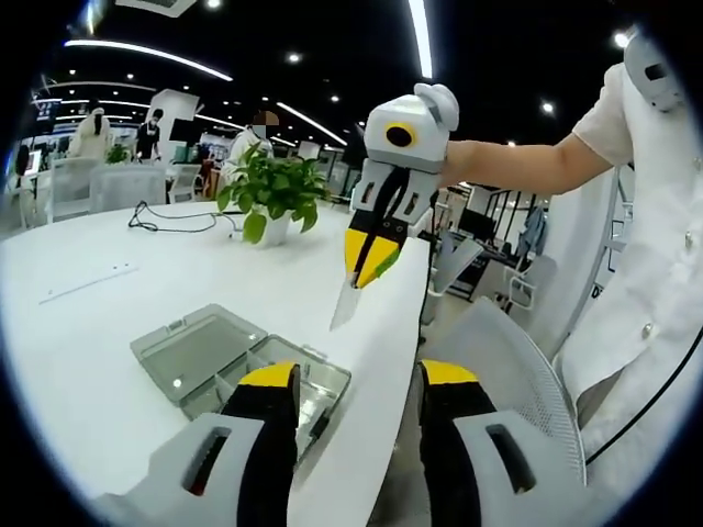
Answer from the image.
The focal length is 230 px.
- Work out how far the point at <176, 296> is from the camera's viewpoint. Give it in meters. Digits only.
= 0.32
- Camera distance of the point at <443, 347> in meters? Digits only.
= 0.34
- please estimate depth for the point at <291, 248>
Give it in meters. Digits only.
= 0.73
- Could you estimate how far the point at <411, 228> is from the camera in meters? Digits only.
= 0.19
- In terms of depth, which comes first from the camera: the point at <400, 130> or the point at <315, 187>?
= point at <400, 130>
